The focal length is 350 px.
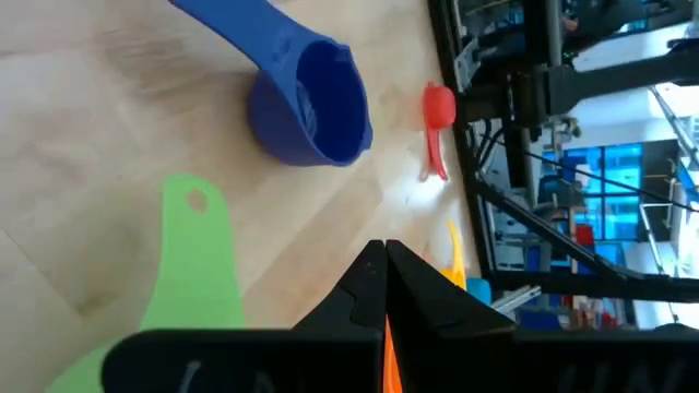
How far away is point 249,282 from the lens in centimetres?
20.9

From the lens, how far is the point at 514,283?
0.695 meters

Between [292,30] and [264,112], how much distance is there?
46 mm

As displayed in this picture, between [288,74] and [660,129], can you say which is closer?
[288,74]

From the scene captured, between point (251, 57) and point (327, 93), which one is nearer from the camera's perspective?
point (251, 57)

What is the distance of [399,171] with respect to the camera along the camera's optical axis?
39.6 cm

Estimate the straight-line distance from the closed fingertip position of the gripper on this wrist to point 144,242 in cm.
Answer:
11.5

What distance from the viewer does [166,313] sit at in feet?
0.545

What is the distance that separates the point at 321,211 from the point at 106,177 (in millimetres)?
149

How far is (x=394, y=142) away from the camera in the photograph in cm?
39.0

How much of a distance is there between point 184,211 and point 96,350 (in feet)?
0.223

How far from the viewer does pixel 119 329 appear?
0.149 meters

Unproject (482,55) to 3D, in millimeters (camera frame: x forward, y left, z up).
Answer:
(631, -233, 260)

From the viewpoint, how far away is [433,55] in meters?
0.517

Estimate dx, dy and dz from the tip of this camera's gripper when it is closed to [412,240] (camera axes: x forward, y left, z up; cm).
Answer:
(31.2, -6.1, -3.0)

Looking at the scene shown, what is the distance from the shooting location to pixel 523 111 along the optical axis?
1.735 feet

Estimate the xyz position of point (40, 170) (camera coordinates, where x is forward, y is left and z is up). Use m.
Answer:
(0.128, 0.114, 0.011)

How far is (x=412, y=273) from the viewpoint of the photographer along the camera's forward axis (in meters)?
0.082

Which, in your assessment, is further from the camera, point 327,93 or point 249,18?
point 327,93

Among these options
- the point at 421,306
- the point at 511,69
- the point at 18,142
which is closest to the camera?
the point at 421,306

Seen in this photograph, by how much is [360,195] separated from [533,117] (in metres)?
0.350

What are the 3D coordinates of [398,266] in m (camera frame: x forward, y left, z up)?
(0.086, -0.011, -0.016)

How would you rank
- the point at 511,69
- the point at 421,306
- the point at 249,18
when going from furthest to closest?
1. the point at 511,69
2. the point at 249,18
3. the point at 421,306

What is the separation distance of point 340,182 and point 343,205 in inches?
0.77

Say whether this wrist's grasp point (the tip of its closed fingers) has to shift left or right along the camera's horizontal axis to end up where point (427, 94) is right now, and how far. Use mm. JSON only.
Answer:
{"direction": "right", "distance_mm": 91}

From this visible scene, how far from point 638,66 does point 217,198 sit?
602mm

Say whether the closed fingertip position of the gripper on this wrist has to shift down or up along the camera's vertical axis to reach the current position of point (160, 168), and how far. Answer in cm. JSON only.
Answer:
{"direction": "up", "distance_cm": 3.4}
